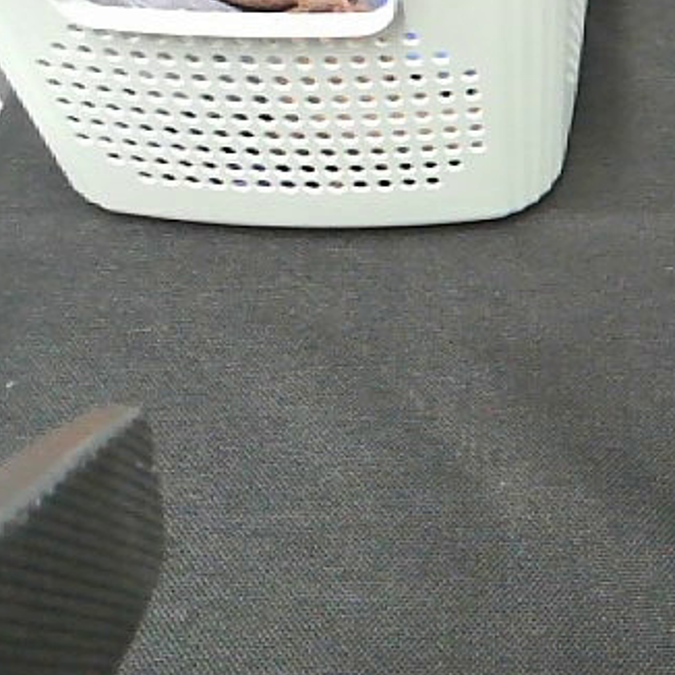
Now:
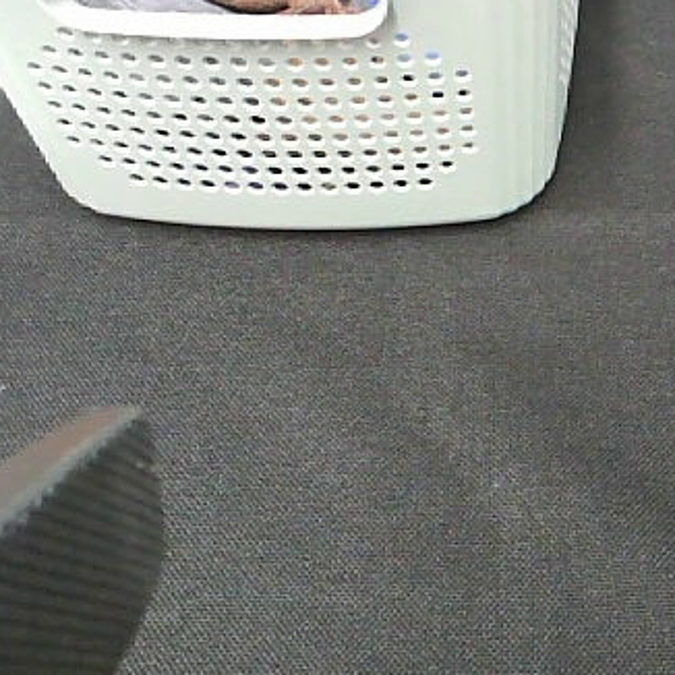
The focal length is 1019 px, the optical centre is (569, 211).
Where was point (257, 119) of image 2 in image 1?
[266, 117]
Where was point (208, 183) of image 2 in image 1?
[216, 180]
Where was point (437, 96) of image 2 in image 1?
[445, 95]
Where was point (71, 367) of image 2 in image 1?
[79, 364]
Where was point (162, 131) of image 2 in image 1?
[170, 129]
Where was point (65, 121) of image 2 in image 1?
[74, 118]
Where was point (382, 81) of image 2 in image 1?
[390, 80]
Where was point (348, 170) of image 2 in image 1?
[356, 169]
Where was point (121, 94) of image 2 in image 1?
[130, 91]
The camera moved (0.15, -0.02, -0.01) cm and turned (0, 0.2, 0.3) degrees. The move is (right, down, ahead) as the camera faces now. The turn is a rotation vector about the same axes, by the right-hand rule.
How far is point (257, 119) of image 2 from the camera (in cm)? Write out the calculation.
Same point in image 1: (266, 117)
Lens distortion: small
Corrected for the turn = (266, 117) rotated by (0, -0.2, -0.3) degrees = (262, 119)
Parallax in x = 262 − 257 = 5 px, too small to triangulate
Depth ≈ 40.2 cm
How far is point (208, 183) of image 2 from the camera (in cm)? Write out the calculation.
Same point in image 1: (216, 180)
Lens distortion: small
Corrected for the turn = (216, 180) rotated by (0, -0.2, -0.3) degrees = (212, 182)
Parallax in x = 212 − 208 = 4 px, too small to triangulate
Depth ≈ 43.3 cm
